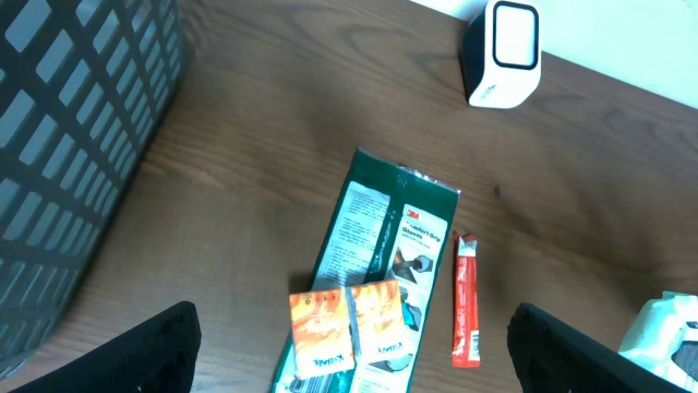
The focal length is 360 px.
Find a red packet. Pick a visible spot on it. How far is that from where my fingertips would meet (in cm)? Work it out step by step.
Where the fingertips would meet: at (348, 323), depth ~ 9.5 cm
Red packet: at (466, 331), depth ~ 39.8 cm
Ahead = object depth - fingertip depth = 39.8 - 9.5 = 30.3 cm
Right of the fingertips ~ 12.9 cm
Down from the fingertips ~ 11.7 cm
Distance = sqrt(ahead**2 + right**2 + down**2) = sqrt(30.3**2 + 12.9**2 + 11.7**2) = 34.9 cm
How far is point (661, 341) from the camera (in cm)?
22.4
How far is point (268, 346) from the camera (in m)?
0.351
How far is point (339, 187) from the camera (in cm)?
41.9
